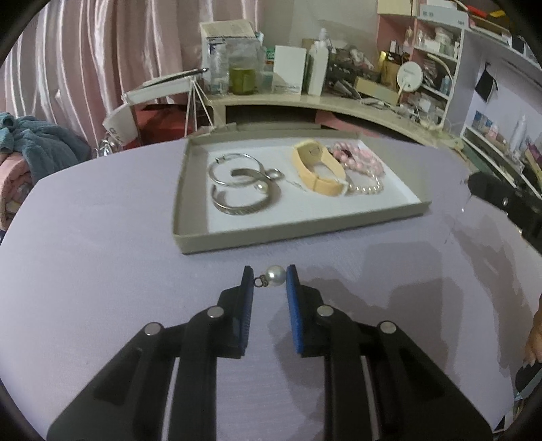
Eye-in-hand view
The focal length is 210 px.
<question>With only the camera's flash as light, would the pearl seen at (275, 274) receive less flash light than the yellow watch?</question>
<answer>no</answer>
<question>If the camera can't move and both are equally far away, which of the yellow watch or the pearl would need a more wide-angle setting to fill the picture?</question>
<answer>the yellow watch</answer>
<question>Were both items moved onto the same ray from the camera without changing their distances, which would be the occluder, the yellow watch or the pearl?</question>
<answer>the pearl</answer>
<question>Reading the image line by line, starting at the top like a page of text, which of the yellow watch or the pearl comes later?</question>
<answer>the pearl</answer>
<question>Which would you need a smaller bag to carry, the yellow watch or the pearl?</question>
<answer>the pearl</answer>
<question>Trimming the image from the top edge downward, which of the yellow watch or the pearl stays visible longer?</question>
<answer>the pearl</answer>
